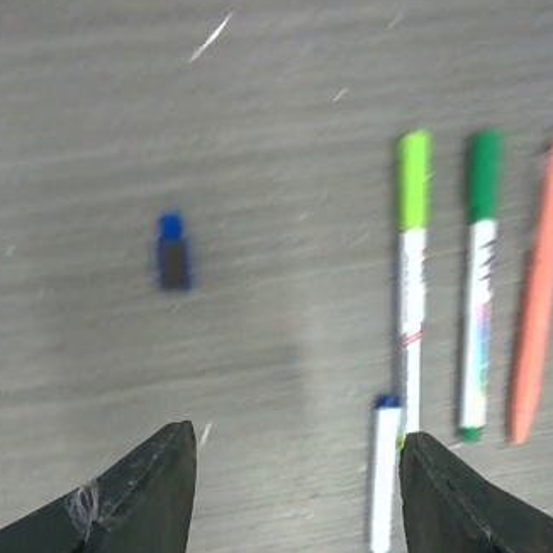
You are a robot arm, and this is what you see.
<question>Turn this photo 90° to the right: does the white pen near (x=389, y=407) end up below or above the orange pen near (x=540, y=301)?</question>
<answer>above</answer>
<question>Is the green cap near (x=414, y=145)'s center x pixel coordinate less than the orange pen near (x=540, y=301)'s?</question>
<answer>yes</answer>
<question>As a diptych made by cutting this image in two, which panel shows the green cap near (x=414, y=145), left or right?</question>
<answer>right</answer>
